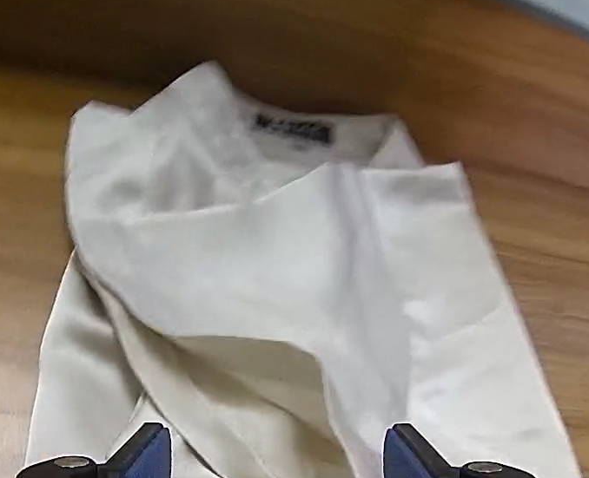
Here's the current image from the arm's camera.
Point to the shirt. (288, 283)
Report the depth value at the spot at pixel (428, 415). Use millimetres. Its depth is about 288 millimetres.
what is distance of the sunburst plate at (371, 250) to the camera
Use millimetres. I can't see the sunburst plate here.
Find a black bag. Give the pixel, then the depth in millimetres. I can't see the black bag here.
